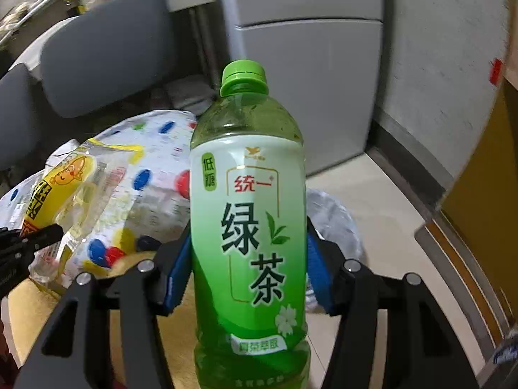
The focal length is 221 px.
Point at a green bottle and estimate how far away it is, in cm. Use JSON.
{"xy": [248, 215], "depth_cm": 8.6}
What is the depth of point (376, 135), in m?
0.899
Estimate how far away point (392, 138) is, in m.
0.804
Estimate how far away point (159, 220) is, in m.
0.273
